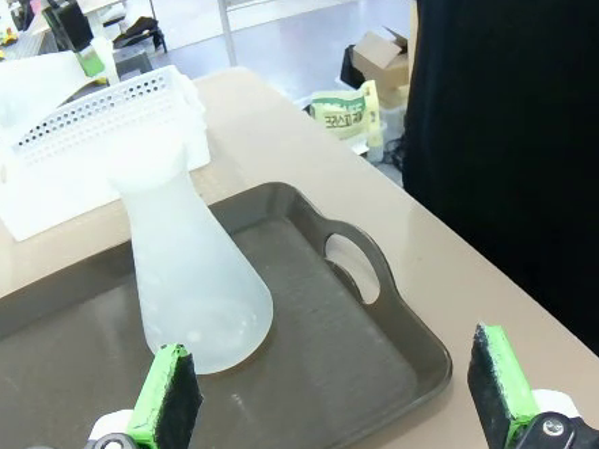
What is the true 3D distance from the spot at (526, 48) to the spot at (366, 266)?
0.224 m
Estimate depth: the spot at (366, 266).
0.406 m
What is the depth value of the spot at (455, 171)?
0.476 m
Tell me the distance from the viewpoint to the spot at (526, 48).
0.350 m
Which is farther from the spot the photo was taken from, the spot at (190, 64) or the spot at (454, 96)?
the spot at (190, 64)
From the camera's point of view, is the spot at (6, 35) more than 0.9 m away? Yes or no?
yes
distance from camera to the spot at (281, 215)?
0.489 m
